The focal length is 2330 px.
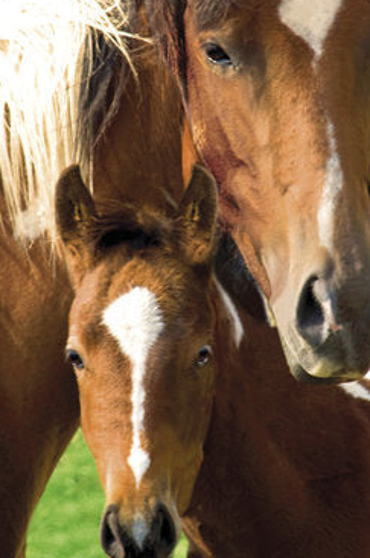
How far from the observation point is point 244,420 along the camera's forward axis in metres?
5.42

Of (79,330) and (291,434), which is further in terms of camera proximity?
(291,434)

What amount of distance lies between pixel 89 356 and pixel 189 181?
477 mm

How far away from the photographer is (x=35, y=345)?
523cm

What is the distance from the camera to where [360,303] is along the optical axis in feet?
14.0

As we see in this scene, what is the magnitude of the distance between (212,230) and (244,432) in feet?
2.18

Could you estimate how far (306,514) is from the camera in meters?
5.50

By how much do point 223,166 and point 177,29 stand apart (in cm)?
33

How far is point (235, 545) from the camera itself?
212 inches

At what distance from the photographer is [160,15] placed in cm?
510

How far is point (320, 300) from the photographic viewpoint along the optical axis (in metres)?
4.28

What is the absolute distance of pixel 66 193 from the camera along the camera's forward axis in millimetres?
4923

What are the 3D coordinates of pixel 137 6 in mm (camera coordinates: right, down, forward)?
(-110, -633, 5399)

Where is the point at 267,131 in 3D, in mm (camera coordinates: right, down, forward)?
(164, -294, 4642)

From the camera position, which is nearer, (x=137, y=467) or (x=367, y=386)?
(x=137, y=467)

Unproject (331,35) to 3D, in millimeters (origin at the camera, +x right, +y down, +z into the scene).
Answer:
(291, -484, 4621)

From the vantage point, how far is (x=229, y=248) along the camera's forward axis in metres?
5.45

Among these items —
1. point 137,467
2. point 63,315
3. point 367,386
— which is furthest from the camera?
point 367,386

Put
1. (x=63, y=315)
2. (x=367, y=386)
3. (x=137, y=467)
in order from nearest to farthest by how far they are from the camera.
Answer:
(x=137, y=467)
(x=63, y=315)
(x=367, y=386)

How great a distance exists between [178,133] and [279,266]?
0.77 meters

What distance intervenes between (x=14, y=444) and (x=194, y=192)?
0.74 metres

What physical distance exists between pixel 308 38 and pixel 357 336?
0.67 metres

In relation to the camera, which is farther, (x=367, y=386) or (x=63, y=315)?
(x=367, y=386)
